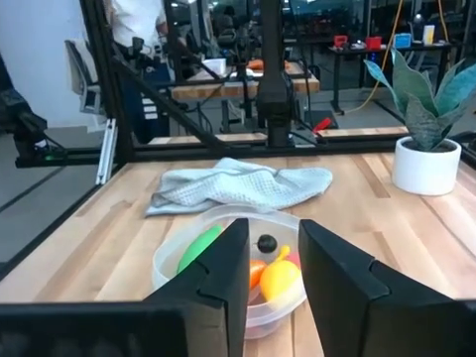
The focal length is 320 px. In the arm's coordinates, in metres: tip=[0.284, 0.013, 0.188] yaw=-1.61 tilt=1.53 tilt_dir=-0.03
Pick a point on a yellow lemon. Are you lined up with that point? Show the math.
Yellow lemon: at (281, 280)
Where the gripper would land if lowered vertically: below the image
Offset right in the image ≈ 0.009 m
Offset up in the image ≈ 0.158 m
Image right, in the arm's axes = (cos(yaw), sin(yaw)) = (cos(-1.61), sin(-1.61)) = (-0.039, -0.999)
Image up, in the arm's axes = (-sin(yaw), cos(yaw)) = (0.999, -0.039)
Move = offset right · image right + offset up · image up = 0.009 · (-0.039, -0.999) + 0.158 · (0.999, -0.039) = (0.157, -0.015) m
Target = tip + move = (0.284, 0.013) + (0.157, -0.015) = (0.441, -0.002) m
Length of the move = √(0.157² + (-0.015)²) = 0.158 m
Lined up (within 0.02 m)? 0.158 ≥ 0.02, so no
